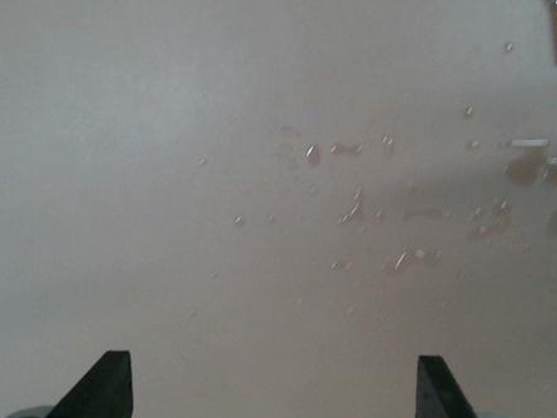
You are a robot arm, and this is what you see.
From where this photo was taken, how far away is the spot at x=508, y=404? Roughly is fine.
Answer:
I'd estimate 0.59 m.
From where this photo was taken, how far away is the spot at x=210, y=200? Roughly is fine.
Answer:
I'd estimate 0.57 m.
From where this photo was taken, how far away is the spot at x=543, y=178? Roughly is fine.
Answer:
I'd estimate 0.52 m.
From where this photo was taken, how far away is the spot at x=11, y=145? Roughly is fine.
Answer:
I'd estimate 0.57 m.
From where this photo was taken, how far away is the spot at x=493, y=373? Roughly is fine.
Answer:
I'd estimate 0.58 m.
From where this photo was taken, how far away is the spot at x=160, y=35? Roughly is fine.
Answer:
I'd estimate 0.53 m.
